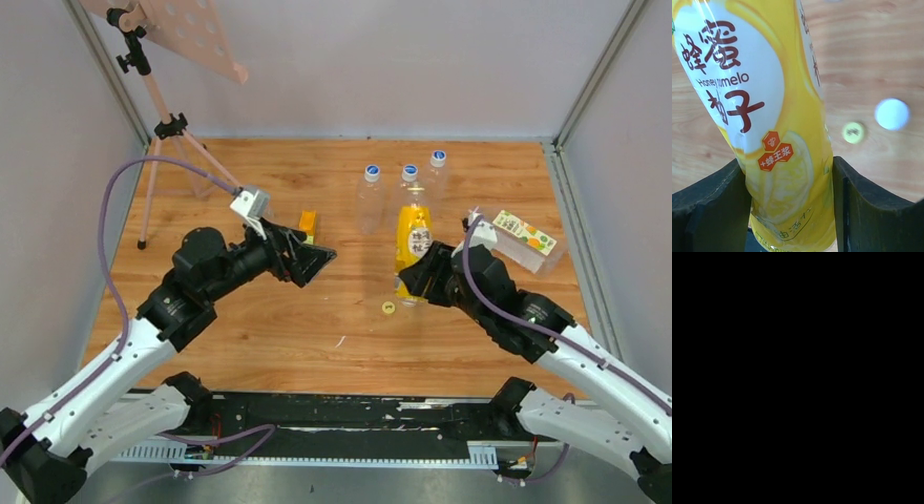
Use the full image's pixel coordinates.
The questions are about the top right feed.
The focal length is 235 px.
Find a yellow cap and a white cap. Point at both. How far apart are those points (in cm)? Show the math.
Yellow cap: pixel (853, 132), depth: about 32.5 cm
White cap: pixel (892, 114), depth: about 29.1 cm
Offset in the image plane: about 4.7 cm
Depth offset = 32.5 - 29.1 = 3.4 cm
Distance = sqrt(offset in the image plane^2 + depth offset^2) = sqrt(4.7^2 + 3.4^2) = 5.8 cm
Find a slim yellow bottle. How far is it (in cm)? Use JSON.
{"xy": [754, 109], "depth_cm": 8.5}
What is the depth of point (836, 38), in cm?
34.7
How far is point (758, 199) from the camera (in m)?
0.107
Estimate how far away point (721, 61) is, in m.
0.076
